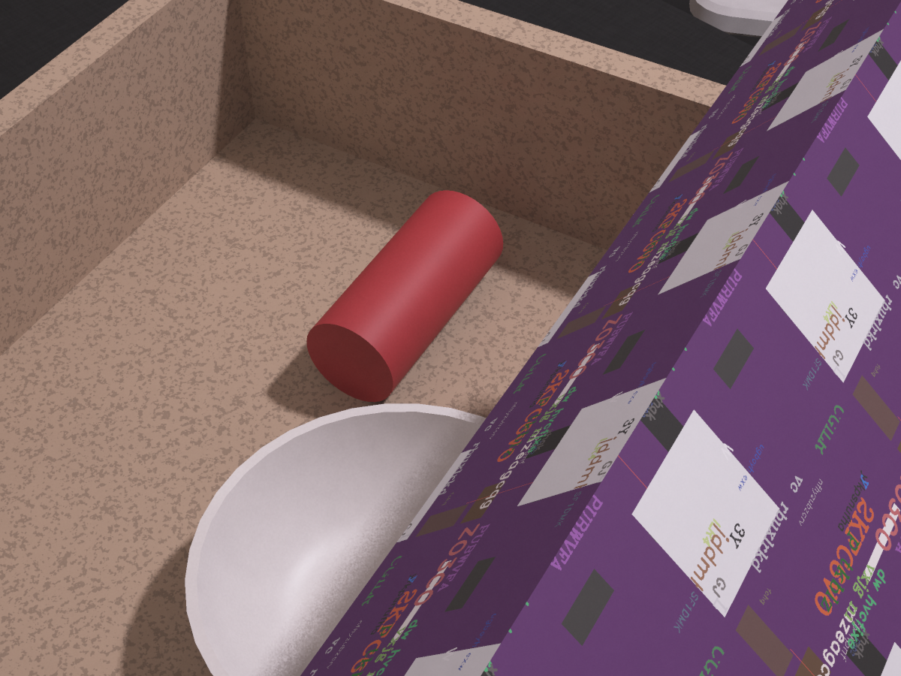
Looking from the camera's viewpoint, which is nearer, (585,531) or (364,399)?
(585,531)

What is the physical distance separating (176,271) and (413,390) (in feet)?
0.321

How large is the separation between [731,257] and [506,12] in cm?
37.9

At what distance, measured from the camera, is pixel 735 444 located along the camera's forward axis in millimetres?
209

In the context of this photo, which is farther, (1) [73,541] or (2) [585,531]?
(1) [73,541]

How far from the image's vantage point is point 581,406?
0.221 meters

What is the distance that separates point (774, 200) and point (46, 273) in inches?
11.31

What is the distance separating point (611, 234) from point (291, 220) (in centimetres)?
11.3

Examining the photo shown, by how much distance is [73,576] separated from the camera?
1.275 ft

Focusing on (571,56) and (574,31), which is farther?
(574,31)

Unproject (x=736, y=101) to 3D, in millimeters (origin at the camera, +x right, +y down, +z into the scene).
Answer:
(62, -51, 301)

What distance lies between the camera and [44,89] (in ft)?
1.391

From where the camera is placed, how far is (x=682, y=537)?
0.649ft

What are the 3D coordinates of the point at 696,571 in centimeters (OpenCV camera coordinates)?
(3.5, 3.3, 19.7)

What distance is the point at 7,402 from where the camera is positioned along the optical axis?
433mm

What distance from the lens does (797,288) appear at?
228 millimetres

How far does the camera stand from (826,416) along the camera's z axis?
22.4 centimetres
